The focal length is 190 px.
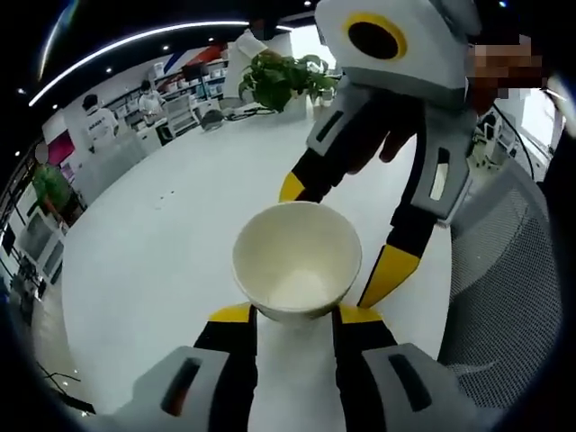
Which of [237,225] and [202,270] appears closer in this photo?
[202,270]

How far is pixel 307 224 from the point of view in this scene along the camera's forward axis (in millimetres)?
128

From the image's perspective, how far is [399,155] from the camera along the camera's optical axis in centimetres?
43.4

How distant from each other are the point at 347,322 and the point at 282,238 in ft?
0.222

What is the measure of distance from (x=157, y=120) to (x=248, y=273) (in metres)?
3.458

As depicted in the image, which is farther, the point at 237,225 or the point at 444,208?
the point at 237,225

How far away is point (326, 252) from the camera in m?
0.127

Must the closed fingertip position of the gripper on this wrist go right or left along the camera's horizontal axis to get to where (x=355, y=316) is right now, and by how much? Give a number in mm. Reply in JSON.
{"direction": "right", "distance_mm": 36}

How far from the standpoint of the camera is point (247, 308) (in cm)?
9.7

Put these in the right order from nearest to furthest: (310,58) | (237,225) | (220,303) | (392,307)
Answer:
(392,307) → (220,303) → (237,225) → (310,58)

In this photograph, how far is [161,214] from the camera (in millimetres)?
362

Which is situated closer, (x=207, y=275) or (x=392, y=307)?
(x=392, y=307)

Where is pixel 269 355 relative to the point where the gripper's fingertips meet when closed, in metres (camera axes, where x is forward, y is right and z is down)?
(0.038, -0.022, 0.100)

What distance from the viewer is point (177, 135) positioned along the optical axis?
2.203 metres

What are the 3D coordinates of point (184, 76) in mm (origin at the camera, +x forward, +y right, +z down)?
(2449, -2043, -2624)

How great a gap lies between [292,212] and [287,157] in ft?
1.223

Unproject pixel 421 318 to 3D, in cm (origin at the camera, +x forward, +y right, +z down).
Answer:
(16.4, 15.4, 12.3)

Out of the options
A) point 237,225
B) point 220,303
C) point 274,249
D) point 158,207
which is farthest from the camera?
point 158,207

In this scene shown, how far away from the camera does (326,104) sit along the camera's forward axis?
66.8cm

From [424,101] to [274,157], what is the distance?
1.396ft

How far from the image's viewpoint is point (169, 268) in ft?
0.838

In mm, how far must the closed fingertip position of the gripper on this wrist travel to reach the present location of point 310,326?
96

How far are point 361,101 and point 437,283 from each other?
0.240 m

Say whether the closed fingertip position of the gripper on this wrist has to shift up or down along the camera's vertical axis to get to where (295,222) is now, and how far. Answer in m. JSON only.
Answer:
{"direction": "up", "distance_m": 0.046}

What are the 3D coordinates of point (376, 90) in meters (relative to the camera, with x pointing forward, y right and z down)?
(0.093, 0.053, -0.079)

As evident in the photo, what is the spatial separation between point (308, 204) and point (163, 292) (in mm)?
262

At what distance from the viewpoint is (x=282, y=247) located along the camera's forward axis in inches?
4.95
